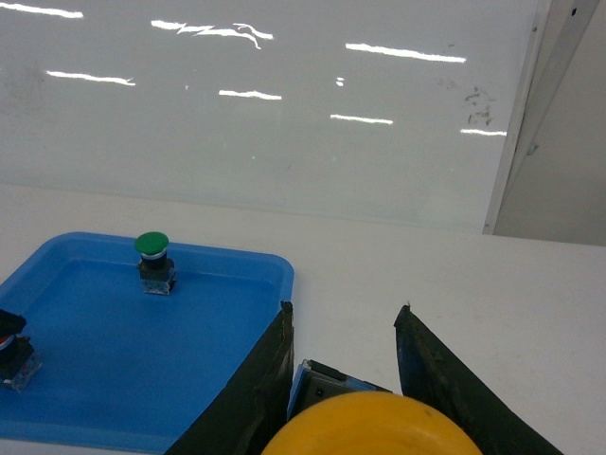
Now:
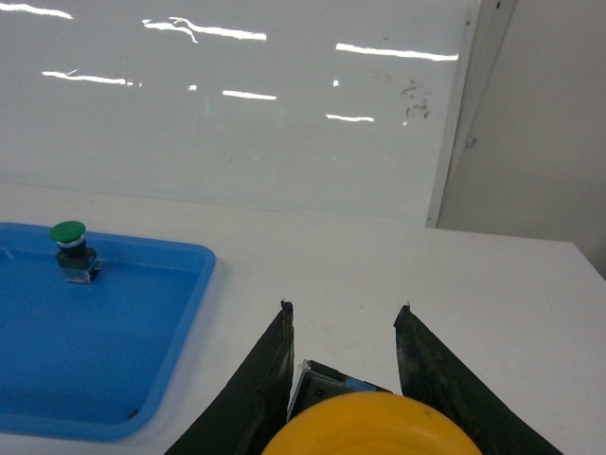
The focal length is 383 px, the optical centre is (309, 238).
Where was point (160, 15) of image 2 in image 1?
[224, 21]
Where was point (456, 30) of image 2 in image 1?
[524, 37]
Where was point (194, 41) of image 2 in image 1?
[257, 47]
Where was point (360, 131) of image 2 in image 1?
[422, 138]
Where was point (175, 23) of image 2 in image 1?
[239, 29]
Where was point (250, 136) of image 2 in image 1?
[310, 142]
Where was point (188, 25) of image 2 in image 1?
[252, 31]
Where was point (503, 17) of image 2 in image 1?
[578, 23]
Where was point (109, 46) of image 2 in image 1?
[171, 53]
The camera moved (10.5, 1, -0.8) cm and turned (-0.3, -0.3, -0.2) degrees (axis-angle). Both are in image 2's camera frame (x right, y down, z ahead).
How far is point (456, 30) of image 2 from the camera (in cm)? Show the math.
Same point in image 1: (524, 37)
Lens distortion: small
With the camera's turn undone = (524, 37) rotated by (0.3, 0.3, 0.2) degrees = (528, 35)
Disparity in x = 528 - 456 = 72 px
Pixels from centre = 528 - 309 = 219 px
Depth = (focal length × move right - pixels from centre × move ahead) / disparity = (383 × 10.5 - 219 × (-0.8)) / 72 = (4021.5 - (-175.2)) / 72 = 4196.7 / 72 = 58.3 cm
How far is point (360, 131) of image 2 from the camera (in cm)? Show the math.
Same point in image 1: (422, 138)
Lens distortion: small
With the camera's turn undone = (422, 138) rotated by (0.3, 0.3, 0.2) degrees = (425, 136)
Disparity in x = 425 - 360 = 65 px
Pixels from centre = 425 - 309 = 116 px
Depth = (focal length × move right - pixels from centre × move ahead) / disparity = (383 × 10.5 - 116 × (-0.8)) / 65 = (4021.5 - (-92.8)) / 65 = 4114.3 / 65 = 63.3 cm
